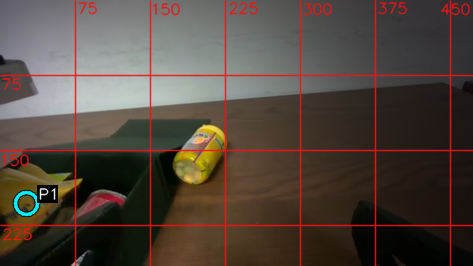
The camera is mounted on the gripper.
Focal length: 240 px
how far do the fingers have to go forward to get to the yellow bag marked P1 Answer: 10.1 centimeters
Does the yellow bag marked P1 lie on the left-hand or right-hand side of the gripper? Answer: Left
